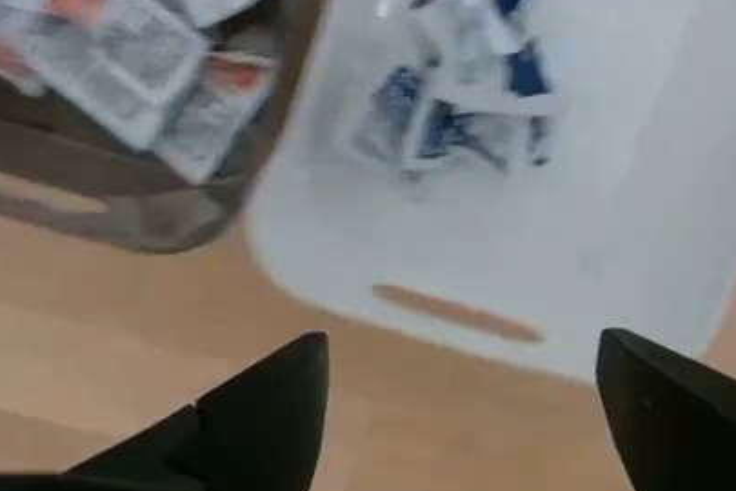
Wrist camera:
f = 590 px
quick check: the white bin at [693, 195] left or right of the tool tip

right

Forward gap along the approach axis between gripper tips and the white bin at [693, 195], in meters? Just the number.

0.140

